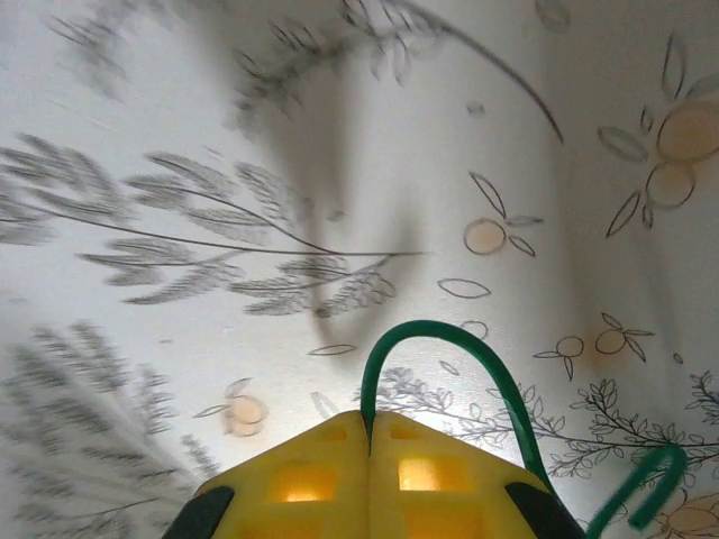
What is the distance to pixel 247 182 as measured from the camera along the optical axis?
8.9cm

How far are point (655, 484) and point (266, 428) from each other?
105mm

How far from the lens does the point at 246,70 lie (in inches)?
3.19

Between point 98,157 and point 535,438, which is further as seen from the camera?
point 535,438

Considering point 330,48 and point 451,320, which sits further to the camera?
point 451,320

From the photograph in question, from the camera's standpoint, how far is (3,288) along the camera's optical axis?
10.2cm

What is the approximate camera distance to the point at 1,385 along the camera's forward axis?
0.11 meters

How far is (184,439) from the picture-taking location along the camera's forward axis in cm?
11.8

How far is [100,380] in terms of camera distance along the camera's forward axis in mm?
111

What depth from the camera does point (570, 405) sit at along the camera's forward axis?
108 mm

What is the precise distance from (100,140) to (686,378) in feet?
0.46

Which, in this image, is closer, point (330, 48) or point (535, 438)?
point (330, 48)

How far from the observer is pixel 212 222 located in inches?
3.67

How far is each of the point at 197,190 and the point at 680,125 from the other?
0.311 feet

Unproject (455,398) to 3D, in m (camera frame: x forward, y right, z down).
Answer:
(0.108, 0.023, 0.032)

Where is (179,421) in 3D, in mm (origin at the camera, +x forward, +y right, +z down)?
(115, -49, 40)

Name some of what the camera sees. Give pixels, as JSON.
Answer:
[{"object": "green strand", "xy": [433, 327]}]
